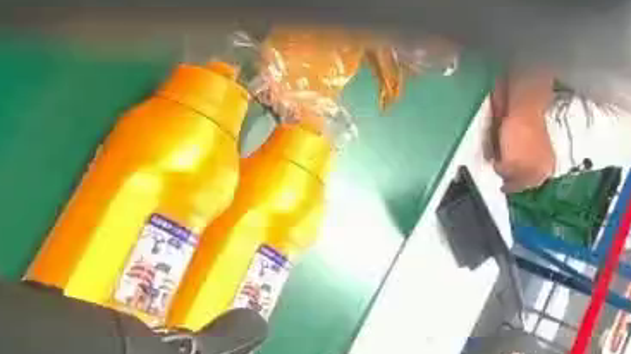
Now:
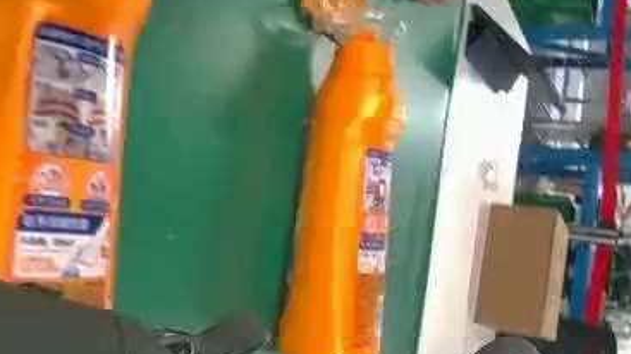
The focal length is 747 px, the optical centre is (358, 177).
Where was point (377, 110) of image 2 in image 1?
[293, 208]
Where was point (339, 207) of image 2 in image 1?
[203, 292]
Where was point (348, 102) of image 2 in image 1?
[262, 185]
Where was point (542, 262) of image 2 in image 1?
out of view
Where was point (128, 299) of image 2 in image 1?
out of view
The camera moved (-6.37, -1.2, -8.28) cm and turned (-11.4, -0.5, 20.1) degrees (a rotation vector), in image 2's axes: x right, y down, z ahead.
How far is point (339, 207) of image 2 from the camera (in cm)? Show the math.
In image 1: (203, 292)
Lens distortion: small
Without the rotation = (203, 292) rotated by (11.4, 0.5, -20.1) degrees = (235, 190)
Disparity in x = 235 - 339 = -104 px
Pixels from centre = 235 - 358 = -123 px
Depth = (focal length * move right - pixels from centre * move ahead) / disparity = (747 * (-6.37) - (-123) * (-8.28)) / (-104) = (-4758.39 - 1018.44) / (-104) = -5776.83 / (-104) = 55.5 cm
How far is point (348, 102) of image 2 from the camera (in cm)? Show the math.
In image 1: (262, 185)
Lens distortion: small
Without the rotation = (262, 185) rotated by (11.4, 0.5, -20.1) degrees = (250, 70)
Disparity in x = 250 - 348 = -98 px
Pixels from centre = 250 - 358 = -108 px
Depth = (focal length * move right - pixels from centre * move ahead) / disparity = (747 * (-6.37) - (-108) * (-8.28)) / (-98) = (-4758.39 - 894.24) / (-98) = -5652.63 / (-98) = 57.7 cm
